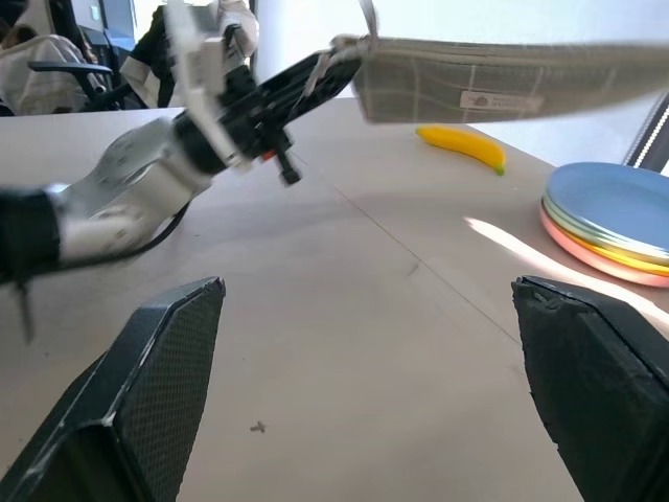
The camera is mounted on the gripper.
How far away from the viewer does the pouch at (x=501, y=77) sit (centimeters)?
29.3 cm
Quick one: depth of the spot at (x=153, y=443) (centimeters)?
6.3 cm
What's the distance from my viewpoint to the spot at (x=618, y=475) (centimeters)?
6.3 cm
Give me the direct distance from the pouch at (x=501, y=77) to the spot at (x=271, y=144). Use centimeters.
17.3 cm
